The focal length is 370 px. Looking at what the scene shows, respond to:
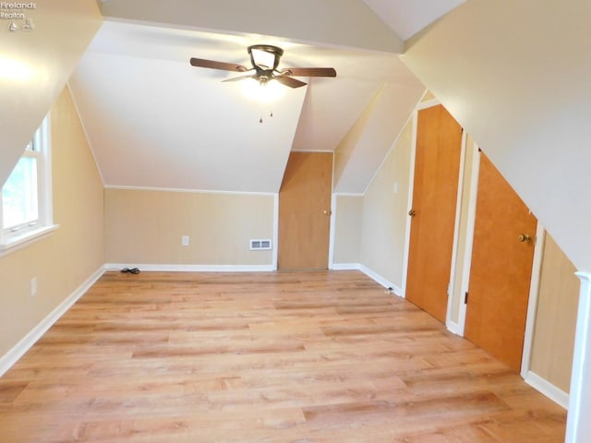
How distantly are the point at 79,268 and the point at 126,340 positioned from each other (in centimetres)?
130

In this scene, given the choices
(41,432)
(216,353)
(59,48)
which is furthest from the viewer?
(216,353)

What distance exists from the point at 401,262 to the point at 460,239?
101 cm

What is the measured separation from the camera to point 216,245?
475cm

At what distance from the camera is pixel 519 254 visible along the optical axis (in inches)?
98.3

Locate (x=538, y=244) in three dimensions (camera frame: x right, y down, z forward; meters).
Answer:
(1.52, 0.14, 2.32)

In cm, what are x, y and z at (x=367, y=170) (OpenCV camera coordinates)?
(89, -63, 457)

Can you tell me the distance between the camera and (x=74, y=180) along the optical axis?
11.3 ft

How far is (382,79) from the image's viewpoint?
10.1 ft

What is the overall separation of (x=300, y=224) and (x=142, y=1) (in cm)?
350

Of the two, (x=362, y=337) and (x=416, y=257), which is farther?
(x=416, y=257)

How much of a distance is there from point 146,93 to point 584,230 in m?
3.34

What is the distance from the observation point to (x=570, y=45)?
1.10m

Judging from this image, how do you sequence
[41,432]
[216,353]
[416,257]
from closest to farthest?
[41,432]
[216,353]
[416,257]

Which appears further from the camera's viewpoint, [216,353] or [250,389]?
[216,353]

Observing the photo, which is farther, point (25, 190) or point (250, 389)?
point (25, 190)

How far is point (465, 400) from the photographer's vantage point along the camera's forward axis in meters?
2.18

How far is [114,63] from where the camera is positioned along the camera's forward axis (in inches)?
120

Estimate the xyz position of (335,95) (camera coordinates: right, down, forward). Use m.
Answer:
(0.40, -1.26, 3.72)

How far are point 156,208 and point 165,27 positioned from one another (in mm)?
3119

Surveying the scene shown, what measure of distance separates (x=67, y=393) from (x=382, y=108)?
3.42 m

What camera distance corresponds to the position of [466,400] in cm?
218

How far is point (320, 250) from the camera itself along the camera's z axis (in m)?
5.01
